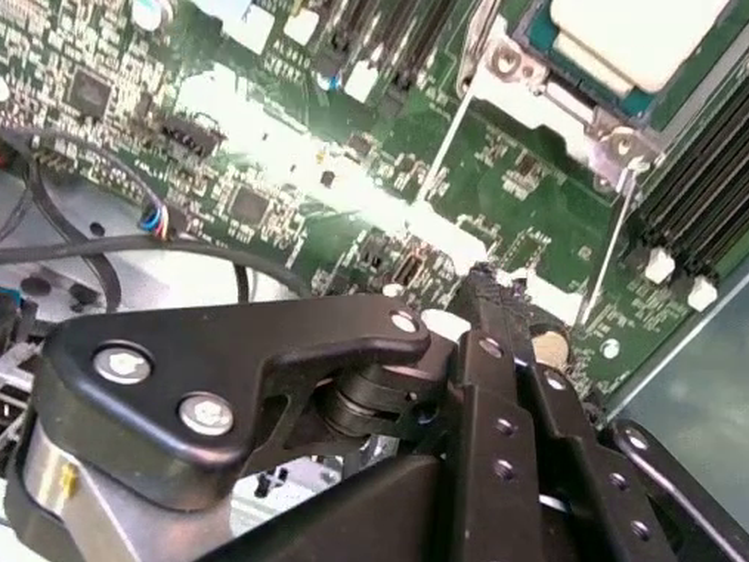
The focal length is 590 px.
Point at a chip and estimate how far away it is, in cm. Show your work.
Pixel: (89, 96)
Edge pixels: (79, 113), (97, 79)
Span in pixels = sqrt((97 - 79)**2 + (113 - 79)**2) = 38 px
Physical span ~ 1.3 cm
Depth = focal length * physical span / span in pixels = 590 * 1.3 / 38 = 20.2 cm
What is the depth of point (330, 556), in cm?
6.5
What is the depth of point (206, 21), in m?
0.17
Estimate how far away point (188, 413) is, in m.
0.07
